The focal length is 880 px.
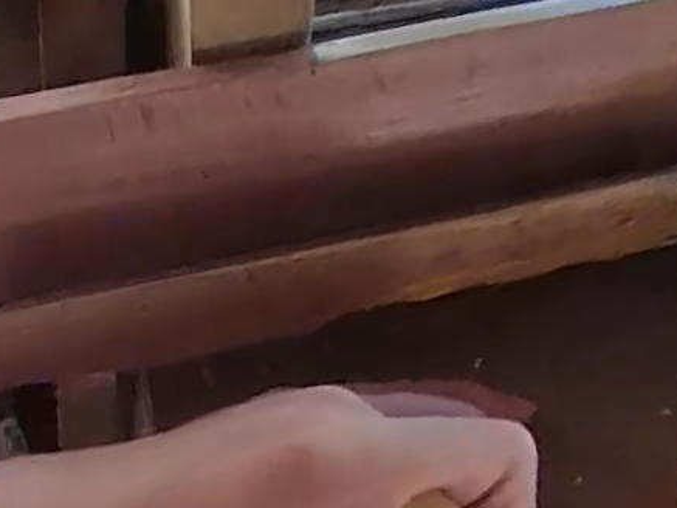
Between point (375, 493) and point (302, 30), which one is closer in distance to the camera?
point (375, 493)

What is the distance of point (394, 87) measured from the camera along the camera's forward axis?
0.867ft

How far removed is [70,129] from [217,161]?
4.3 centimetres

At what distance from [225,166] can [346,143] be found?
0.124 feet

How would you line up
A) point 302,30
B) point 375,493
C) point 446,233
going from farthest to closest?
point 302,30 > point 446,233 > point 375,493

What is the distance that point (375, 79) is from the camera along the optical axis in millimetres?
262

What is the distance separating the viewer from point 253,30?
267 mm

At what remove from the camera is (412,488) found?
0.182 m

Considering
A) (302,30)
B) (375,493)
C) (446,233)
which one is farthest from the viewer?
(302,30)

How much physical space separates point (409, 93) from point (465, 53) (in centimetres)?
2.0

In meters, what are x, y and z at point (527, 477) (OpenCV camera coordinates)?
(0.042, 0.050, 0.192)

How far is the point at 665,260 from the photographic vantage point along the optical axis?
264mm

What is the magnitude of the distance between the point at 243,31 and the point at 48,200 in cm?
7.7

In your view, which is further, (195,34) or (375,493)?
(195,34)

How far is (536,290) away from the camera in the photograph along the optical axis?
0.870ft

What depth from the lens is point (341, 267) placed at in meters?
0.246

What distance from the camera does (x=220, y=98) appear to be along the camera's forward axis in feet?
0.847

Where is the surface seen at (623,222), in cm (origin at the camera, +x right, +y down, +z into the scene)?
(8.2, -0.9, 24.9)

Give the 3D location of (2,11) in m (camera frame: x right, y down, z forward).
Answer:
(-0.207, -0.150, 0.552)

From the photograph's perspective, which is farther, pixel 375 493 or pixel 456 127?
pixel 456 127

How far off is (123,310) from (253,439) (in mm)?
70

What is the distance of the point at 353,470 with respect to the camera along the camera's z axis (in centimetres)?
18.0
